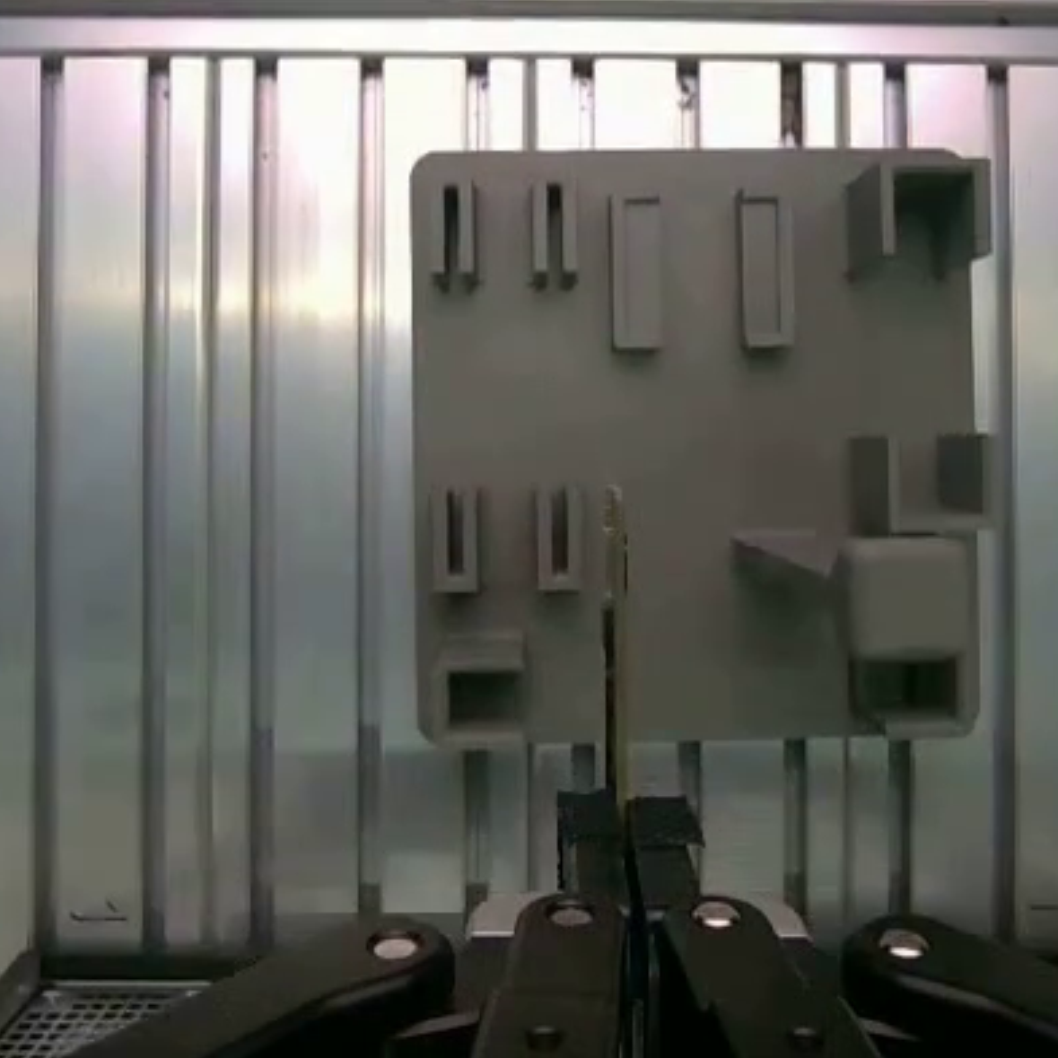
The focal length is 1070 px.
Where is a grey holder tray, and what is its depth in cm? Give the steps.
Position in the image: (722, 335)
Edge pixels: (699, 153), (704, 737)
Size in pixels = sqrt((704 - 699)**2 + (737 - 153)**2) = 584 px
True size ~ 21.6 cm
Distance = focal length * true size / size in pixels = 1070 * 21.6 / 584 = 39.6 cm
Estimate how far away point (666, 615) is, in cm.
39.1
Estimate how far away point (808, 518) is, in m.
0.39
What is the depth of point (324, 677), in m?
0.39
